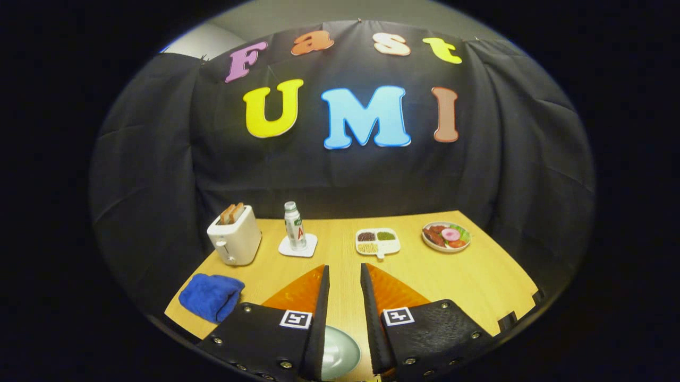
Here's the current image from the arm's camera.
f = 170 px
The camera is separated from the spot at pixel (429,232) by 56.1 centimetres.
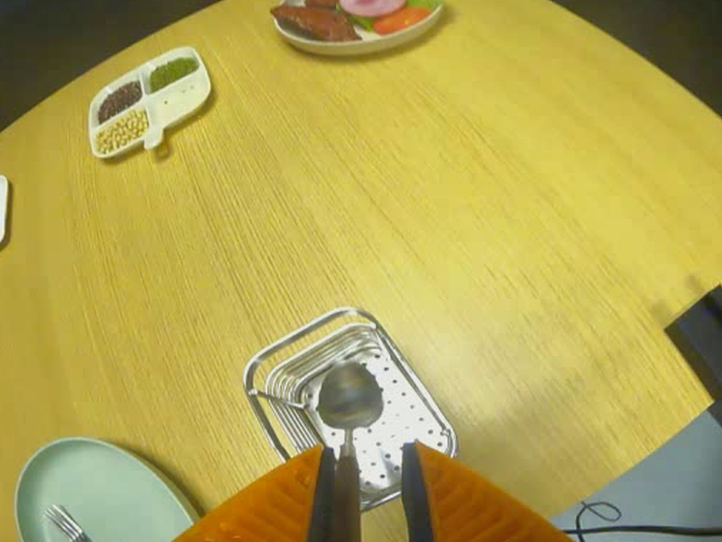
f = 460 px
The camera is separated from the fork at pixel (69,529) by 26.1 centimetres.
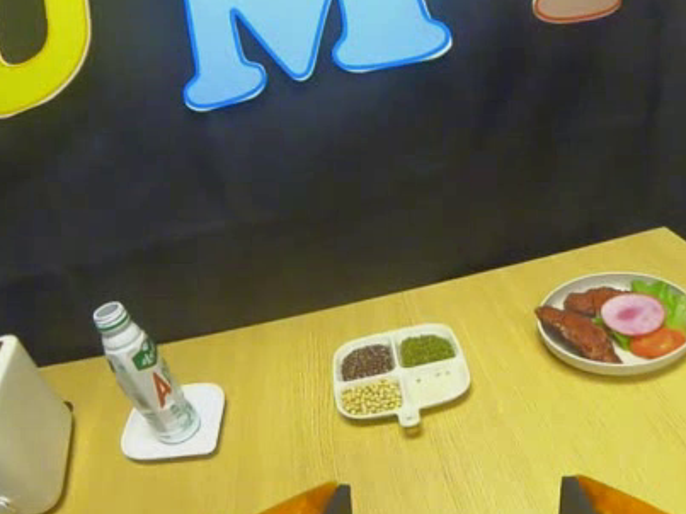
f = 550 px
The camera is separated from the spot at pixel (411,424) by 51.2 centimetres.
